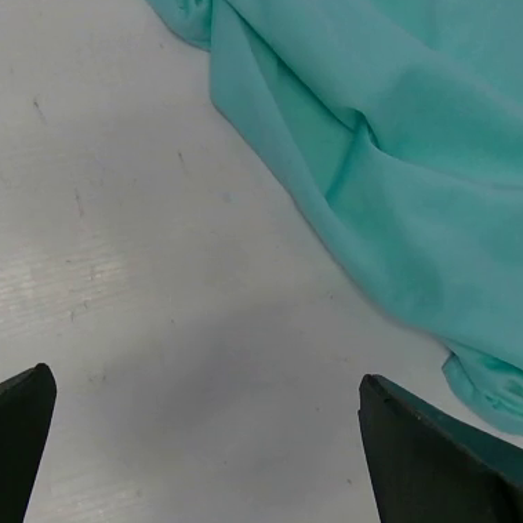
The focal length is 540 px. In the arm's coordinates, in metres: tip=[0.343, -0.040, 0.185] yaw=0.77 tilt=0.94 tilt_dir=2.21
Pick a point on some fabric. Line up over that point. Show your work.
Fabric: at (465, 135)
Where the gripper would land: (169, 362)
Error right in the picture: about 0.182 m
Error up in the picture: about 0.144 m
Picture right, in the arm's axes = (cos(yaw), sin(yaw)) = (cos(0.77), sin(0.77)) = (0.718, 0.696)
Picture up, in the arm's axes = (-sin(yaw), cos(yaw)) = (-0.696, 0.718)
Move = error right * picture right + error up * picture up = 0.182 * (0.718, 0.696) + 0.144 * (-0.696, 0.718) = (0.030, 0.230) m
Goal = tip + move = (0.343, -0.040) + (0.030, 0.230) = (0.373, 0.190) m
Length of the move = sqrt(0.030^2 + 0.230^2) = 0.232 m
Lined up before the move (within 0.02 m)? 0.232 >= 0.02, so no
